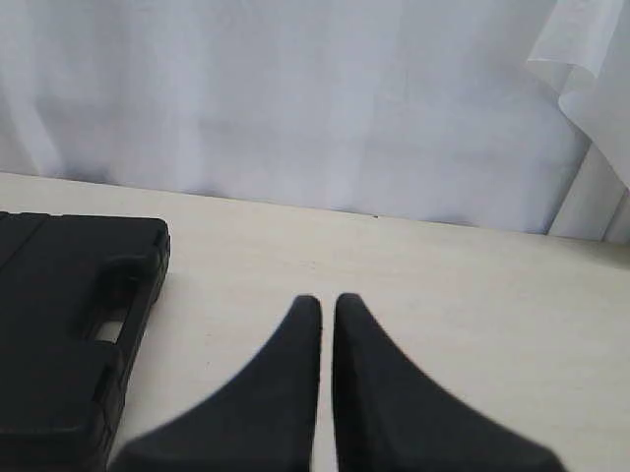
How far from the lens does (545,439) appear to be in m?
0.389

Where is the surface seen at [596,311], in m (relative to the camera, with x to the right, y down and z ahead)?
(0.338, 0.113, 0.586)

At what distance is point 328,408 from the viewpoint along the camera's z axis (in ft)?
1.283

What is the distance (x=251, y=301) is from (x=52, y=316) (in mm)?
201

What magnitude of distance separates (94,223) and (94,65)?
0.286 meters

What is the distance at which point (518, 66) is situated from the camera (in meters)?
0.652

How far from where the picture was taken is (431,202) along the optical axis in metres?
0.753

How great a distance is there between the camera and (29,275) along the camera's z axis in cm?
38.5

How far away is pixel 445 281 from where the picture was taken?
0.602m

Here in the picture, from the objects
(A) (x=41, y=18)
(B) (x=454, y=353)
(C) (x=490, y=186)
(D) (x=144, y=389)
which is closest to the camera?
(D) (x=144, y=389)

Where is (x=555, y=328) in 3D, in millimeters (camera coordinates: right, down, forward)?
(265, 123, 538)

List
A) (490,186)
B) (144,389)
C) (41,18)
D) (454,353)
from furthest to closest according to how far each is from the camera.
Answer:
(490,186), (41,18), (454,353), (144,389)

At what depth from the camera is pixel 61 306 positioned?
0.355m

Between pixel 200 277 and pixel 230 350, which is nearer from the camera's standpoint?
pixel 230 350

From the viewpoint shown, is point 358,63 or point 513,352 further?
point 358,63

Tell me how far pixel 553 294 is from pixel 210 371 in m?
0.437

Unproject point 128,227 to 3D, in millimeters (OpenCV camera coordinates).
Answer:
(-181, 10, 476)

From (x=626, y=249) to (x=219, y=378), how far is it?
0.695 m

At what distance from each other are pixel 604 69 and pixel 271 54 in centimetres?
42.6

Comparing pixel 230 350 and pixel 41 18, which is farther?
pixel 41 18

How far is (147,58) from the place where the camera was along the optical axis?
64.8 centimetres

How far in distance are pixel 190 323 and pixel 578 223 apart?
620 mm

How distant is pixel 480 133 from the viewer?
699mm
